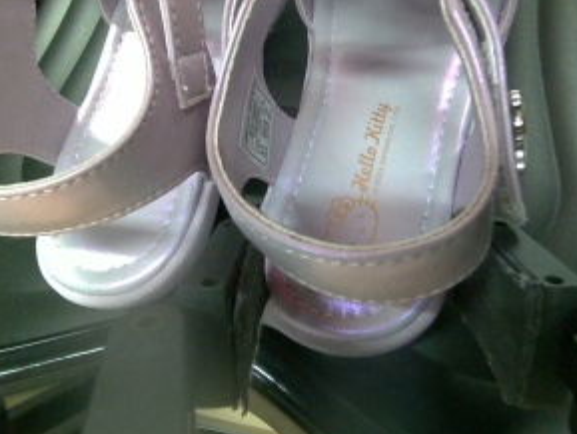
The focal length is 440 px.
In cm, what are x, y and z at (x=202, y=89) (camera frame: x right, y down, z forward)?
(-1.7, -2.5, 8.7)

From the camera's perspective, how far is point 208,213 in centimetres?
12.4

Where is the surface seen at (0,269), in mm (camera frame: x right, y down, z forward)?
(-93, 17, 148)

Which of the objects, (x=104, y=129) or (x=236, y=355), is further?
(x=104, y=129)

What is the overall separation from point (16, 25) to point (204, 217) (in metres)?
0.07

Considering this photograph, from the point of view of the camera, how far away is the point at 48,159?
138 mm

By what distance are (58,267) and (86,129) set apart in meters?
0.05

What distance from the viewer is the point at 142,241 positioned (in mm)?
123

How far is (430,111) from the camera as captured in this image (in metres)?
0.10

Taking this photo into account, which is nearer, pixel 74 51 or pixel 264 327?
pixel 264 327

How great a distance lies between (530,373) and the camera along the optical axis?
0.07 metres

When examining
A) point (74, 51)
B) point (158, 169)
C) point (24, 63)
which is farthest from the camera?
point (74, 51)

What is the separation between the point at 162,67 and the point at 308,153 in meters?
0.04

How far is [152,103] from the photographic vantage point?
0.297 feet

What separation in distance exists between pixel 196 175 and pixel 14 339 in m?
0.07

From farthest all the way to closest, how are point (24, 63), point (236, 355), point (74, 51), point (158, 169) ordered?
point (74, 51) > point (24, 63) > point (158, 169) > point (236, 355)

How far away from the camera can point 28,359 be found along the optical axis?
0.334 feet

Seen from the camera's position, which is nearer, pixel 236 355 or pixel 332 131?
pixel 236 355

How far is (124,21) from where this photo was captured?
159mm

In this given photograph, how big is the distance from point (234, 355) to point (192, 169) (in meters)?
0.04

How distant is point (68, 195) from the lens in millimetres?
86

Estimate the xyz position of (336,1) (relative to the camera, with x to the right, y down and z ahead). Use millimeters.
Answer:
(11, -51, 102)

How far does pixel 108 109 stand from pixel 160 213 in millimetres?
46
